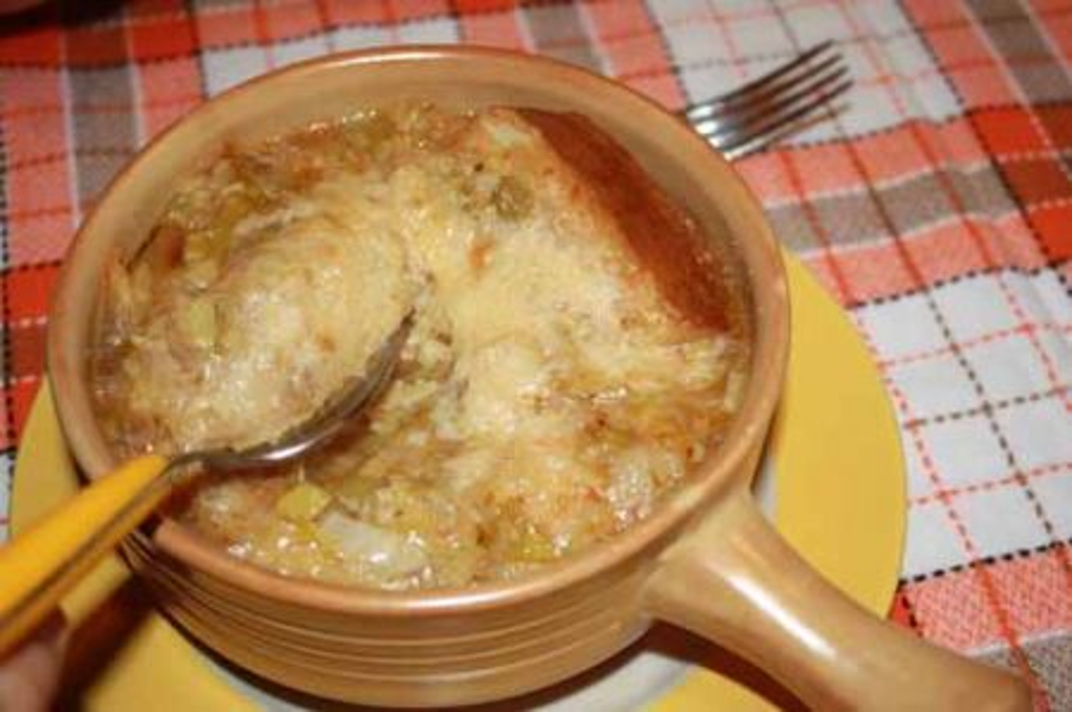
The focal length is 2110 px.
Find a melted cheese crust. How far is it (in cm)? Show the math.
Position in the image: (477, 370)
Edge pixels: (110, 313), (739, 398)
Size in the image = √((739 − 110)² + (398 − 313)²) = 635 px
True size ≈ 10.9 cm
Distance = focal length × true size ÷ size in the image = 2110 × 10.9 ÷ 635 = 36.2 cm
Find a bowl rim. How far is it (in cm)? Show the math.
Position in the image: (568, 567)
Edge pixels: (60, 403), (782, 332)
Size in the image = √((782 − 60)² + (403 − 332)²) = 725 px
True size ≈ 11.4 cm
Distance = focal length × true size ÷ size in the image = 2110 × 11.4 ÷ 725 = 33.2 cm
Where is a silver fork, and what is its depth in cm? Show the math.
Position in the image: (773, 103)
Edge pixels: (703, 136), (844, 65)
Size in the image = √((844 − 703)² + (136 − 65)²) = 158 px
True size ≈ 3.7 cm
Distance = focal length × true size ÷ size in the image = 2110 × 3.7 ÷ 158 = 49.4 cm
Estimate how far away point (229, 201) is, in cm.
38.5
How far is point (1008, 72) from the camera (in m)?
0.528
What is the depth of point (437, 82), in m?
0.400
